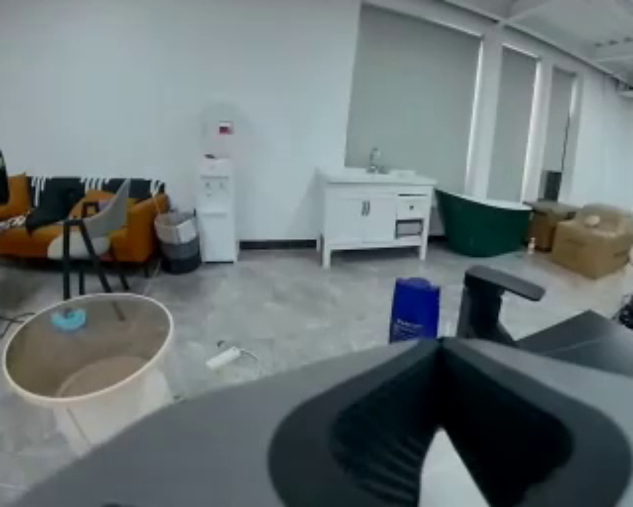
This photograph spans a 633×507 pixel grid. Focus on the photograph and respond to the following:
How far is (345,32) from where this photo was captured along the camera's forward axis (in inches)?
92.17

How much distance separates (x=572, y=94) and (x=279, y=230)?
4.322 metres

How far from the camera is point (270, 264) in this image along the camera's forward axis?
264.9 cm

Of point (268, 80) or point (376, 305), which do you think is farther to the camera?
point (268, 80)

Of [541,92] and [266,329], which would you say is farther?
[541,92]

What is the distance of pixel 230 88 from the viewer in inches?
95.54

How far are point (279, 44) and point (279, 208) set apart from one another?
1461 millimetres

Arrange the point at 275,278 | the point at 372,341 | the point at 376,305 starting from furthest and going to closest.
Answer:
1. the point at 275,278
2. the point at 376,305
3. the point at 372,341

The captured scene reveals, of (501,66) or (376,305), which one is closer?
(376,305)

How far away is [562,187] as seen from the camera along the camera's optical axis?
10.716 ft

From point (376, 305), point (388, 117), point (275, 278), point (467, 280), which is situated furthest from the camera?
point (388, 117)

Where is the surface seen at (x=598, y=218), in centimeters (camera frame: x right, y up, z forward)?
(267.7, 23.6, 202.5)

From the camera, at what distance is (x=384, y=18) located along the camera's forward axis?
7.717ft

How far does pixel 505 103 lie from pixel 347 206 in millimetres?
2404

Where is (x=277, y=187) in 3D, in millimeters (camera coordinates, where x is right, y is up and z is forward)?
(-361, 584, 2768)

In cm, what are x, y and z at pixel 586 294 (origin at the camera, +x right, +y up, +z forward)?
(212.0, -44.5, 179.0)

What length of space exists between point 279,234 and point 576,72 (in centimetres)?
449.4

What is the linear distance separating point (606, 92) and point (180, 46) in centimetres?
560.6

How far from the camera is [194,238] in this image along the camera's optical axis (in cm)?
243.4

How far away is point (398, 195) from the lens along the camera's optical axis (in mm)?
2470

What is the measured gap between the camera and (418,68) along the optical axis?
2.553m

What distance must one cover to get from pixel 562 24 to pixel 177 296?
15.332 feet

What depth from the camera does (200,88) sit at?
2399mm
